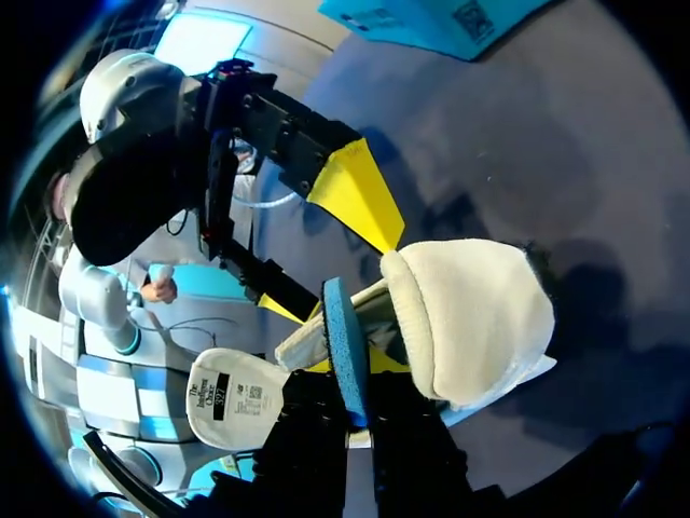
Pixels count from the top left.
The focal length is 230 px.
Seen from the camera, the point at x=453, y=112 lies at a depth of 16.8 cm.
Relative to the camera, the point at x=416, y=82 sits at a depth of 20.5 cm.
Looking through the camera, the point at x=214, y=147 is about 8.0 cm away.
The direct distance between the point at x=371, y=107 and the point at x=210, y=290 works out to 242.5 cm.
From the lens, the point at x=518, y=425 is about 9.8 cm away.
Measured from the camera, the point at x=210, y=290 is 202.3 cm away.
